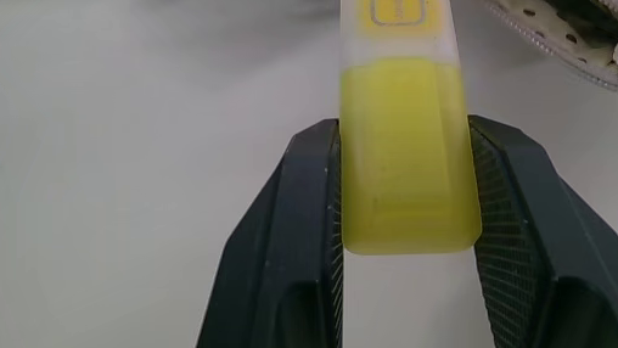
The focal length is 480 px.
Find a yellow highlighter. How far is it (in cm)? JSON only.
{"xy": [408, 168], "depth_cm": 8.4}
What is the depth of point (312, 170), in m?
0.073
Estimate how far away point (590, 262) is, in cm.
5.9
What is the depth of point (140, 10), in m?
0.225
